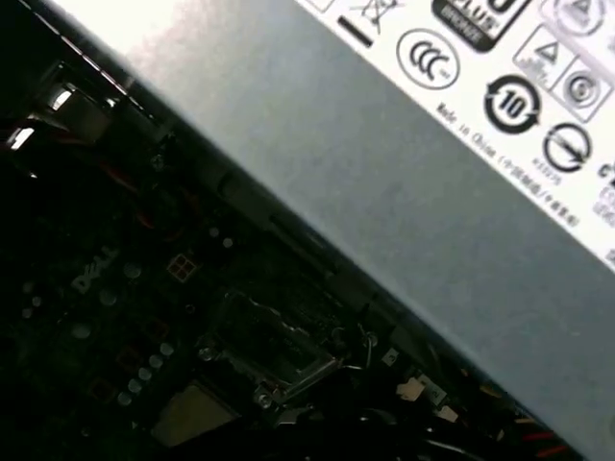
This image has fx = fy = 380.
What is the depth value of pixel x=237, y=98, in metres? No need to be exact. That's 0.04 m.
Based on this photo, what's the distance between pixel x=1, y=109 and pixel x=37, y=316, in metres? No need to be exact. I get 0.09 m.
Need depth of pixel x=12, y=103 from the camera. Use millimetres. 136 mm.
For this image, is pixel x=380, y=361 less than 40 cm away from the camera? yes
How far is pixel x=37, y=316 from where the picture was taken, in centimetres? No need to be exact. About 18 cm.
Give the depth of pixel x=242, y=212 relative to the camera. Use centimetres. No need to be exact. Pixel x=242, y=212 sits about 19 cm away.
